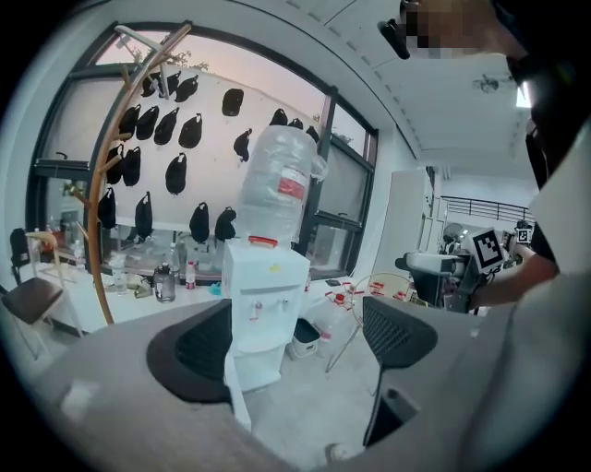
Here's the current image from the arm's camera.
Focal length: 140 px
So which is further, point (195, 282) or point (281, 230)?
point (195, 282)
Tell me the distance from the viewpoint to point (405, 125). Measure in inches. A rough figure will do. Digits only.
62
Please tell me the depth of point (258, 252) as seen from the camera. Measure in inches. A rough figure will do. Digits only.
18
distance from camera to point (196, 296) in inches? A rough figure will do. Digits only.
30
What depth does the camera see point (320, 267) at in inches? A rough figure will do. Digits only.
66
Can you measure point (281, 230) to point (195, 282) in inches? A rough figure will do. Digits only.
30
Need depth of point (360, 154) from the camera. Measure in inches. A rough figure will do. Digits only.
65
